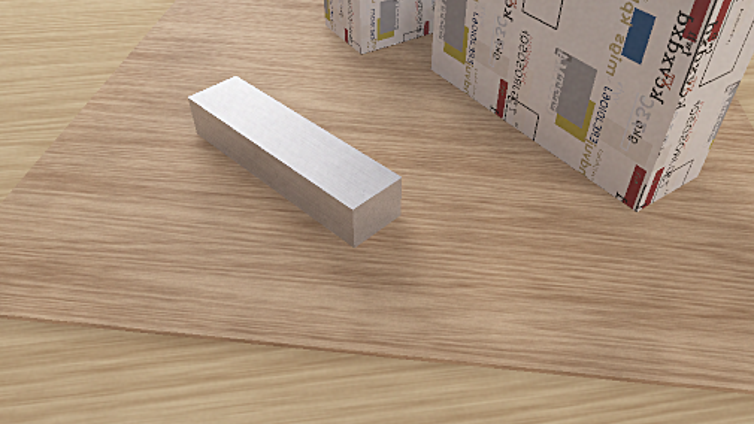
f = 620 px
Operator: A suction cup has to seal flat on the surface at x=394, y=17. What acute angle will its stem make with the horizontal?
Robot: 0 deg
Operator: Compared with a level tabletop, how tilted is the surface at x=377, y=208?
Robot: 90 deg
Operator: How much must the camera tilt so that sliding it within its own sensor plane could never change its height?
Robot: 47 deg
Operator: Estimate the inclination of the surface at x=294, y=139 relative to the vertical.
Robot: 90 deg
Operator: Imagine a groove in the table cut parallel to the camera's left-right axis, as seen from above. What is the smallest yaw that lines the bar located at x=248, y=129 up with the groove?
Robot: 45 deg
